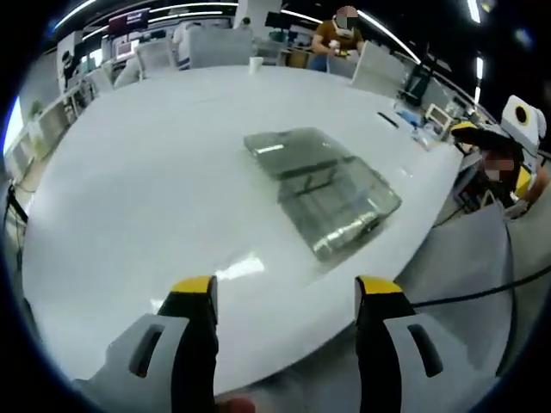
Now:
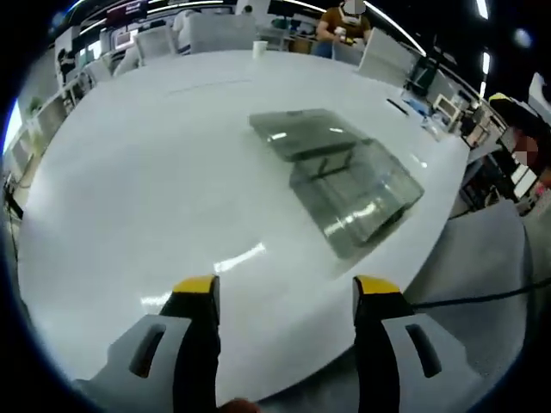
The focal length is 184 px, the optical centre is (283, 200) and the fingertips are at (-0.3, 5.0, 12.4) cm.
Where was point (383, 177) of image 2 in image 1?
[364, 191]
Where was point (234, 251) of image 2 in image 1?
[226, 260]
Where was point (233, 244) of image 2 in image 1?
[226, 254]
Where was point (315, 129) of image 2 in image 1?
[302, 149]
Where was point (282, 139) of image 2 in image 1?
[272, 159]
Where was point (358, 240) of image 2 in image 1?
[337, 248]
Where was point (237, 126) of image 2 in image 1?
[231, 146]
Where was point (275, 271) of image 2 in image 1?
[263, 277]
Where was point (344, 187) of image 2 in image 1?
[327, 201]
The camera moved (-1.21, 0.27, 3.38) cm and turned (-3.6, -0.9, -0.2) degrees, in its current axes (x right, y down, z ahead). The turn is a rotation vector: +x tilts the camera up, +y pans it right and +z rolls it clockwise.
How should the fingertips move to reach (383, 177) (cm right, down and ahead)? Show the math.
Same point in image 1: (364, 191)
Lens distortion: too large to triangulate
Estimated depth ≈ 24.7 cm
Right of the camera ≈ 15.2 cm
Down from the camera ≈ -3.4 cm
From the fingertips = (right, down, depth) − fingertips = (15.2, -3.4, 24.7) − (-0.3, 5.0, 12.4) = (15.5, -8.4, 12.3) cm
Between the fingers? no
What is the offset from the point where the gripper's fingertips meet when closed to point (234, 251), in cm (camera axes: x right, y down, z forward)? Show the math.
Same point in image 1: (226, 260)
Lens distortion: small
With the camera's turn undone = (226, 260) rotated by (3.6, 0.9, 0.2) degrees = (230, 247)
Disparity in x = 230 − 234 = -4 px, too small to triangulate
Estimated depth ≈ 16.7 cm
Right of the camera ≈ -4.6 cm
Down from the camera ≈ 4.9 cm
From the fingertips = (right, down, depth) − fingertips = (-4.6, 4.9, 16.7) − (-0.3, 5.0, 12.4) = (-4.3, -0.1, 4.3) cm
Between the fingers? no
